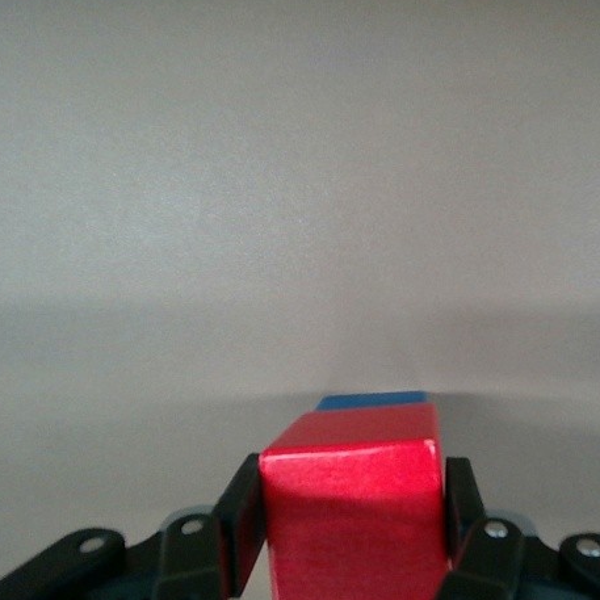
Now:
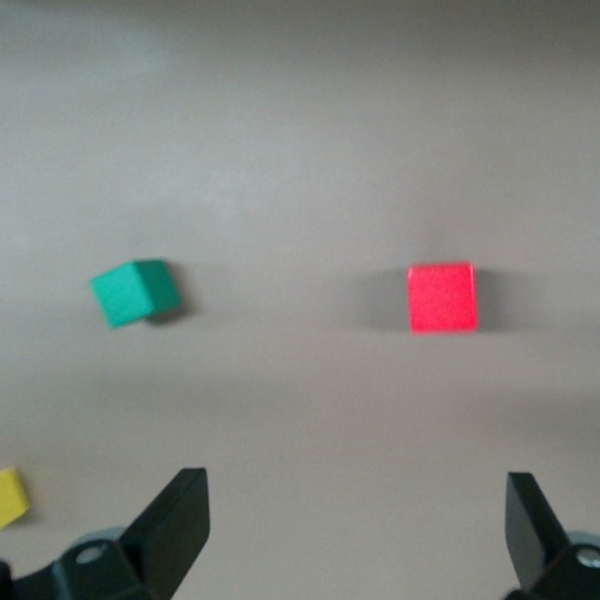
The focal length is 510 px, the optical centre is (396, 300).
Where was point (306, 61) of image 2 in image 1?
out of view
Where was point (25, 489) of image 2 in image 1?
out of view
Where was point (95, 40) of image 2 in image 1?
out of view
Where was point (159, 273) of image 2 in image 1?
out of view
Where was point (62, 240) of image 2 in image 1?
out of view
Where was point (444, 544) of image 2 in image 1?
out of view
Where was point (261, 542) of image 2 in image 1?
out of view
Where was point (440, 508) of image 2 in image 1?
out of view
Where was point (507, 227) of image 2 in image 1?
[501, 302]
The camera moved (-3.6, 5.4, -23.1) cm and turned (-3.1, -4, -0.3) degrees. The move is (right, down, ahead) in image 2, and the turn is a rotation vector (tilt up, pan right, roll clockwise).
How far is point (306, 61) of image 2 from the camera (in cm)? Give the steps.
Match in image 1: out of view, so can't triangulate
Depth by eye ≈ 45.7 cm
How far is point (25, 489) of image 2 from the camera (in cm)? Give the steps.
Match in image 1: out of view, so can't triangulate
Depth by eye ≈ 54.8 cm
